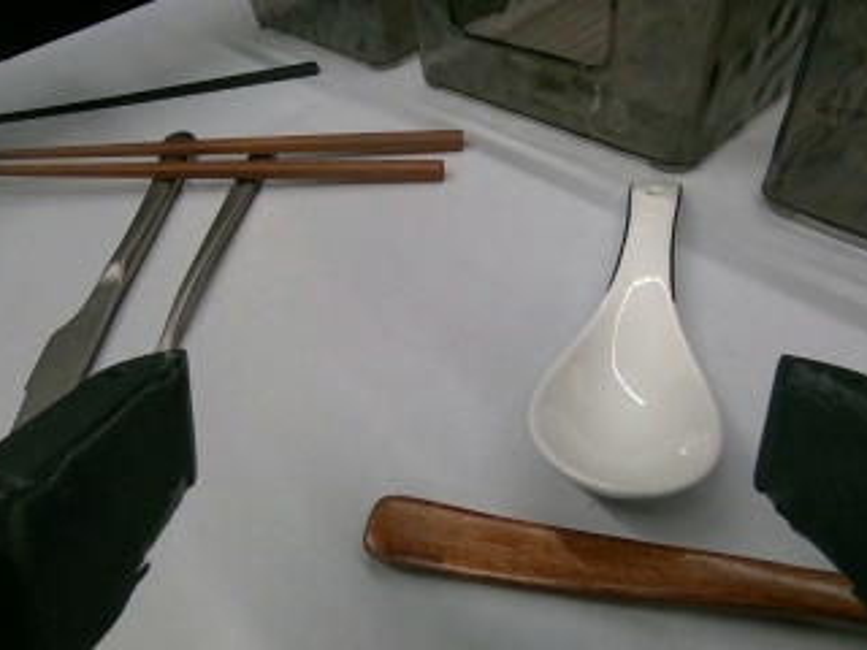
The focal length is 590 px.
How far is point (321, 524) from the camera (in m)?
0.148
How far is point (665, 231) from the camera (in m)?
0.178
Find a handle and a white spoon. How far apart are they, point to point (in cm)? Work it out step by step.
Handle: at (429, 534), depth ≈ 13.5 cm
White spoon: at (624, 413), depth ≈ 14.1 cm
Difference in the image plane ≈ 5.4 cm
Depth difference = 14.1 - 13.5 = 0.6 cm
Straight-line distance = √(difference in the image plane² + depth difference²) = √(5.4² + 0.6²) = 5.4 cm
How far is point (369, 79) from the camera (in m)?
0.315
